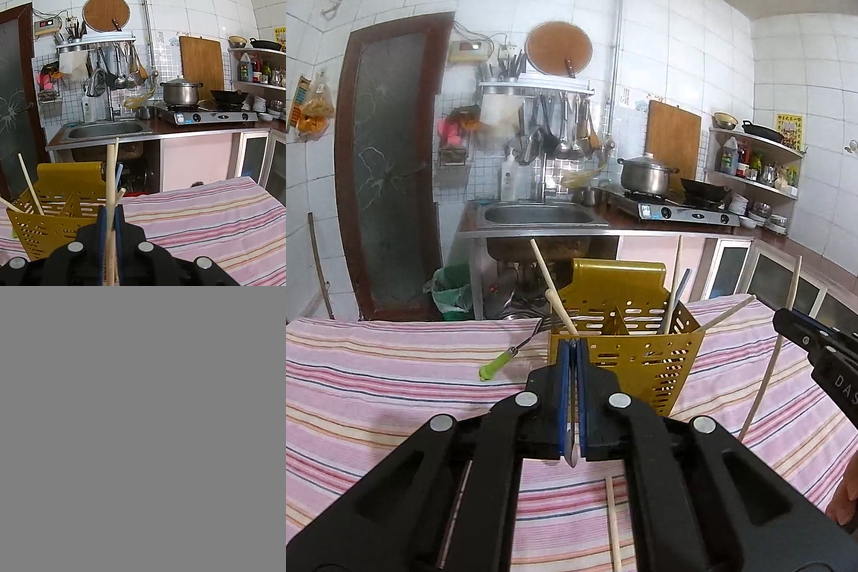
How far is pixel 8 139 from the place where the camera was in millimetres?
1365

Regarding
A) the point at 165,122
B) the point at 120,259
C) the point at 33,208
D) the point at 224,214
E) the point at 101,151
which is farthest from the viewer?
the point at 165,122

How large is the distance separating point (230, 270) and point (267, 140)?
4.347 feet

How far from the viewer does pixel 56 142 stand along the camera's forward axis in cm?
95.5

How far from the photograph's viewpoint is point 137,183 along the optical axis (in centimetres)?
144.9

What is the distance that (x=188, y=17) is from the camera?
4.640ft

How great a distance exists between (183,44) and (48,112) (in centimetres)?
127.3

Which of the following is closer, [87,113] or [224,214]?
[224,214]

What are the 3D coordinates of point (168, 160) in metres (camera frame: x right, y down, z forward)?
(0.153, 0.100, 1.107)

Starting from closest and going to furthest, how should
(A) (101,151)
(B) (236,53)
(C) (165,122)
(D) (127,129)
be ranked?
1. (A) (101,151)
2. (D) (127,129)
3. (C) (165,122)
4. (B) (236,53)

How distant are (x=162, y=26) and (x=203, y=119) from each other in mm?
898

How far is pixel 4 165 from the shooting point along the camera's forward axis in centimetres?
141.5

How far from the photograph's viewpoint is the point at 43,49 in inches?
48.00

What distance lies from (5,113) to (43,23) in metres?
0.830

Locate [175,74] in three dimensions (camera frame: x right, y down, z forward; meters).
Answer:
(0.286, -0.572, 1.520)

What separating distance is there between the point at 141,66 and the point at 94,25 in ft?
1.656

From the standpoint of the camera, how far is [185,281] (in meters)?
0.060

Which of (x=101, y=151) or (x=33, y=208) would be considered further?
(x=101, y=151)

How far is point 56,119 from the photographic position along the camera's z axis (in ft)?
4.611

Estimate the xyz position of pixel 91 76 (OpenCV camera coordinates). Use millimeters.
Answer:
(-345, -476, 1248)

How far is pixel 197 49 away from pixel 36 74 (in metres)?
1.362

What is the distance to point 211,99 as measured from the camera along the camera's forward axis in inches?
63.61
